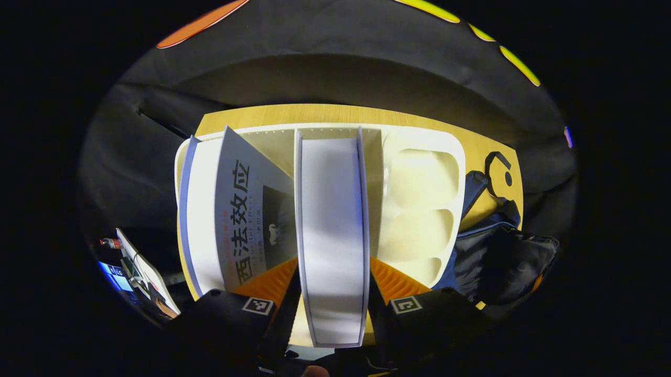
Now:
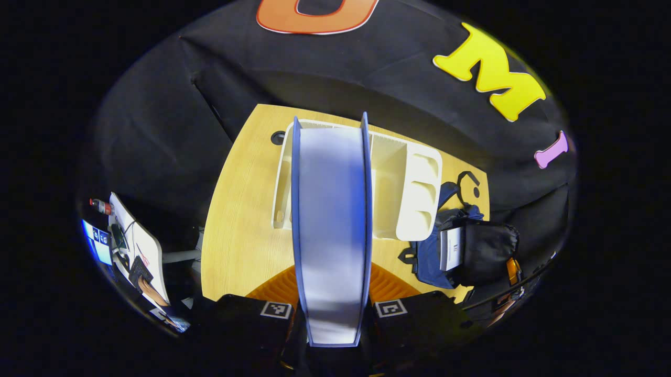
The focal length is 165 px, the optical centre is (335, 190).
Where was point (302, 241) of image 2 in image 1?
moved
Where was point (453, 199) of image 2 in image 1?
[483, 197]
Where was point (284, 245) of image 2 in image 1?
hidden
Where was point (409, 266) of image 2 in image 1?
hidden
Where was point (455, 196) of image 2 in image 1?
[485, 192]
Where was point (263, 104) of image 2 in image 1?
[209, 113]
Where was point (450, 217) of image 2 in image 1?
[477, 230]
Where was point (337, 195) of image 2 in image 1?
moved
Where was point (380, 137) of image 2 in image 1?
[315, 127]
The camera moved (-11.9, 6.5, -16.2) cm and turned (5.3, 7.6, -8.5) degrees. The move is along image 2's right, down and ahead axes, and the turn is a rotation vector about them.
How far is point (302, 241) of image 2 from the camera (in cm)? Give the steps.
Same point in image 1: it moved, so can't triangulate
Depth by eye ~ 9.4 cm
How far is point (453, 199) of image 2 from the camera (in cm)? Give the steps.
Same point in image 1: (483, 197)
Lens distortion: too large to triangulate
Depth by eye ~ 49.2 cm
